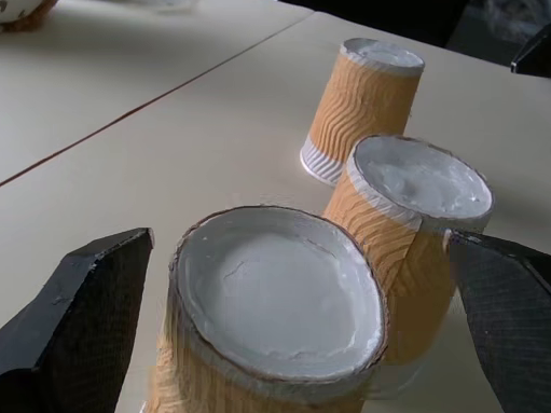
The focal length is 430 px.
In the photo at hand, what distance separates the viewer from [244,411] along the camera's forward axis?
84mm

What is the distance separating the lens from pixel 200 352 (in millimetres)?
84

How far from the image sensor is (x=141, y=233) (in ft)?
0.306

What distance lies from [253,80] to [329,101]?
15.1 cm

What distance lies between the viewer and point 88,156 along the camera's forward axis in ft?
0.857

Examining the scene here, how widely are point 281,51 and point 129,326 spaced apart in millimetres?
461

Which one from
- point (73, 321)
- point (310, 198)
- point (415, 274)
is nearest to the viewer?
point (73, 321)

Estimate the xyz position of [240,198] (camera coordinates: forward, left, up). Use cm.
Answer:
(26.1, 2.1, 0.5)

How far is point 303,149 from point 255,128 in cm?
4.8

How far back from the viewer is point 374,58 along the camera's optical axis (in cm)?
25.6

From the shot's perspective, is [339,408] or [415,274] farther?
[415,274]

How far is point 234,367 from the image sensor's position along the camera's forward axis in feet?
0.265

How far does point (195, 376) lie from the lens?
8.6 centimetres

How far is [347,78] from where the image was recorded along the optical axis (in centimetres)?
26.2

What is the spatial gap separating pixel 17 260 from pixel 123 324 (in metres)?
0.142

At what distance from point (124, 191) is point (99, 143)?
5.2cm

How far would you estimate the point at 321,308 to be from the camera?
0.097 meters

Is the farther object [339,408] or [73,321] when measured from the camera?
[339,408]

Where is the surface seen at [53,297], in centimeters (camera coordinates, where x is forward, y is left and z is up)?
(6.5, 3.5, -1.4)

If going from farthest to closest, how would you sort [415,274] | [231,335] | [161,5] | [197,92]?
1. [161,5]
2. [197,92]
3. [415,274]
4. [231,335]

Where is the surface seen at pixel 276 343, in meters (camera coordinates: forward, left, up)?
(0.087, 0.000, -0.028)

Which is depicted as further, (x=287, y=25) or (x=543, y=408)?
(x=287, y=25)

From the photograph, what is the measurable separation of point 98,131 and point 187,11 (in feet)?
1.081
